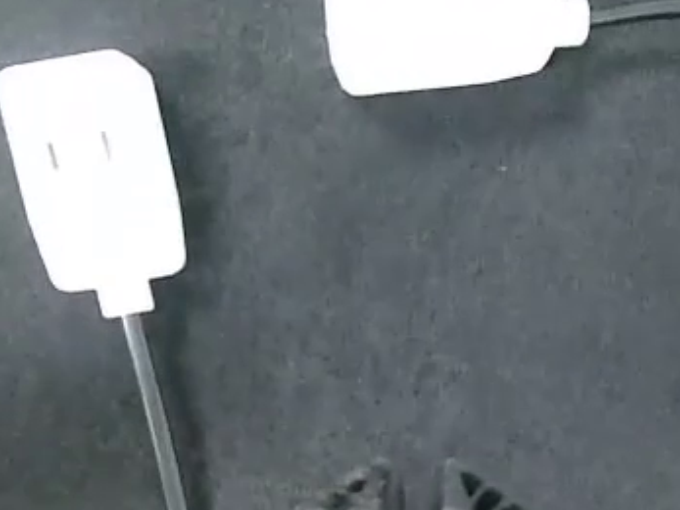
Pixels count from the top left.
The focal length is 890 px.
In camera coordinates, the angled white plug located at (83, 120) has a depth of 19.2 cm.
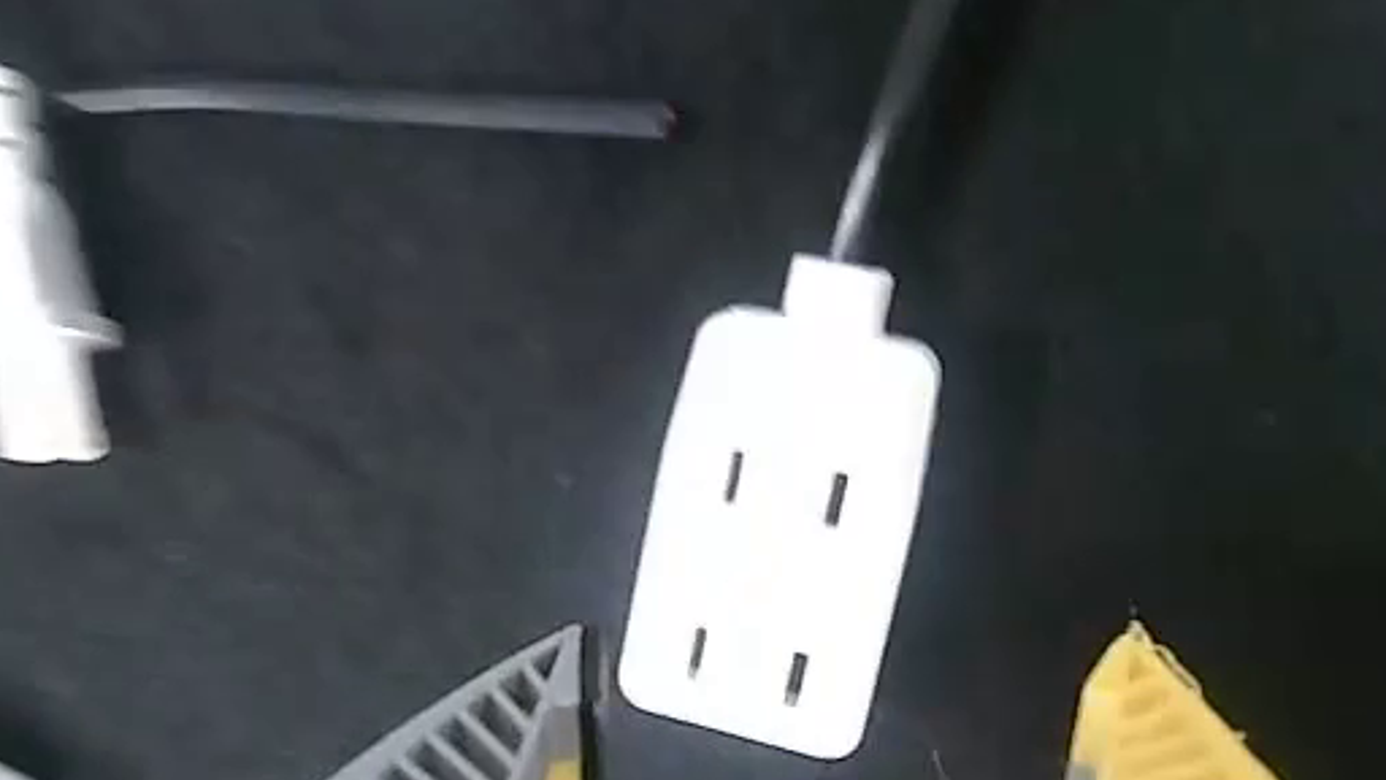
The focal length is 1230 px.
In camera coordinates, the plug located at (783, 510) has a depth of 13.8 cm.
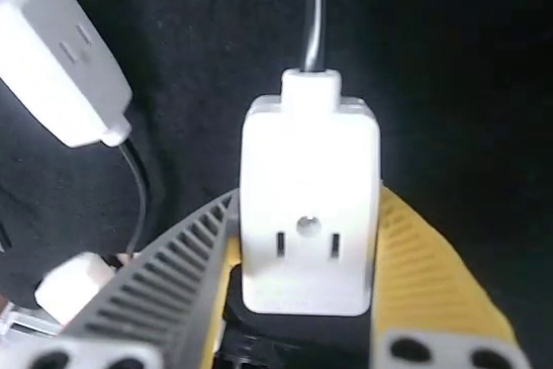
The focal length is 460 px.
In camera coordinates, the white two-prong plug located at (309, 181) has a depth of 10.8 cm.
